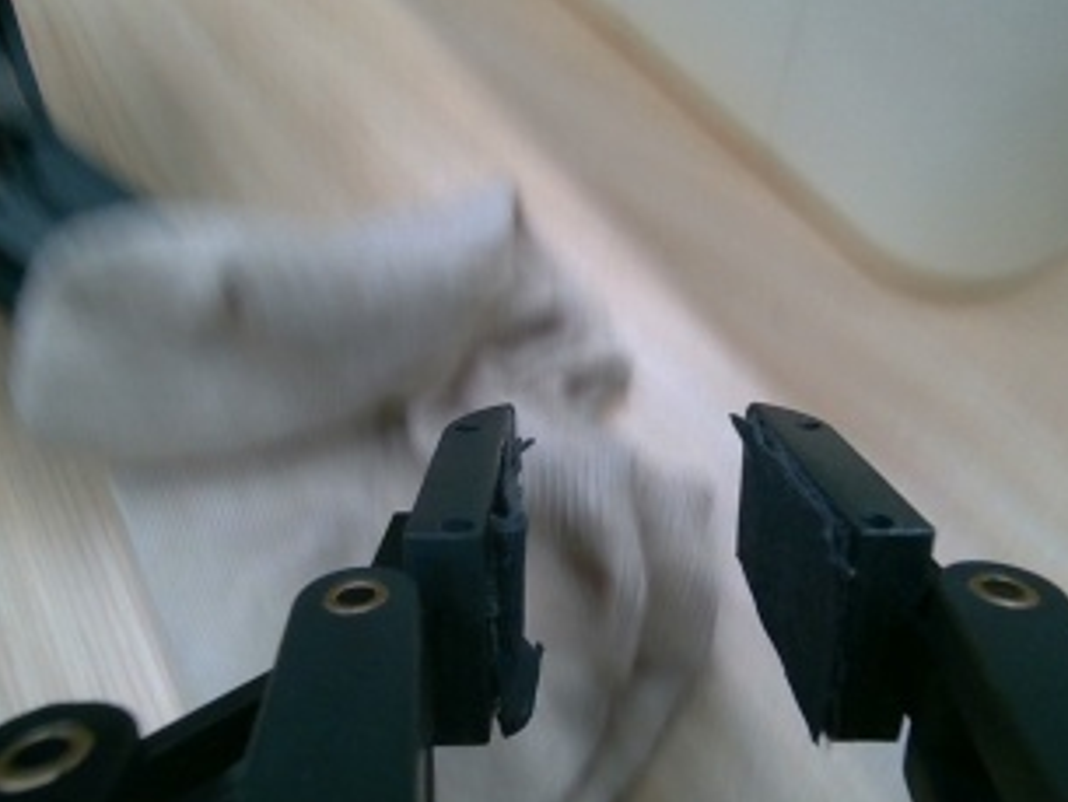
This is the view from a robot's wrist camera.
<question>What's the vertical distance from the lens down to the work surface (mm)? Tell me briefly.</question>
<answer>The camera is 123 mm above the work surface.</answer>
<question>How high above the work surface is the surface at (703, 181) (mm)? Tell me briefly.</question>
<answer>Measured up from the work surface, the surface at (703, 181) is at 0 mm.</answer>
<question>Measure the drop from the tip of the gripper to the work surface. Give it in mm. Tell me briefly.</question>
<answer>The fingertips are 23 mm off the work surface.</answer>
